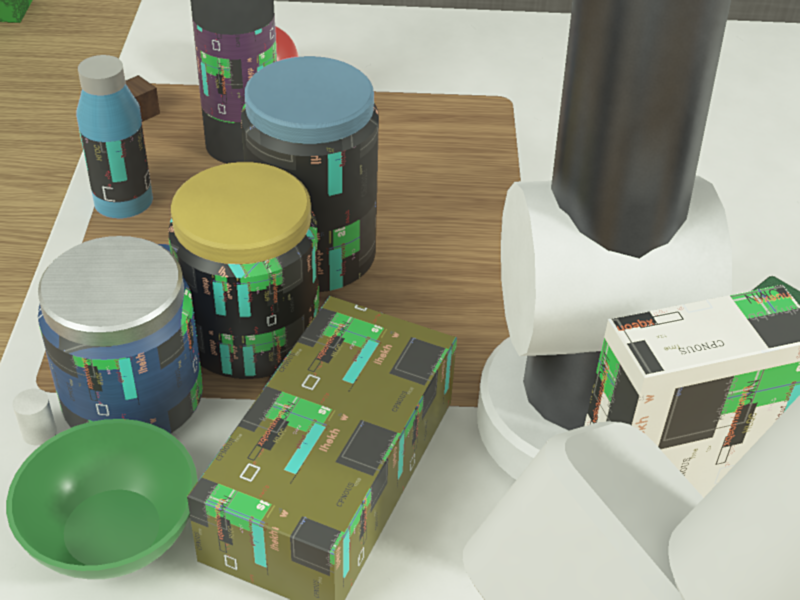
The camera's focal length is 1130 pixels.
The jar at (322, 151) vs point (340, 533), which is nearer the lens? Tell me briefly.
Point (340, 533) is the nearer one.
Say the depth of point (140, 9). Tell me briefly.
1.052 metres or so.
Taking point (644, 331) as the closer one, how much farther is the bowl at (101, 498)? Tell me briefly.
Close to 0.143 metres.
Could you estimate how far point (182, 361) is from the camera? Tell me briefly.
I'd estimate 0.653 metres.
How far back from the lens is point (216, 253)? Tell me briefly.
Looks like 0.645 metres.
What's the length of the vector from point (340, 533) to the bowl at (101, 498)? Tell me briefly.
About 0.161 metres.
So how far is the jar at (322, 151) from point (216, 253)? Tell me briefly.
approx 0.099 metres
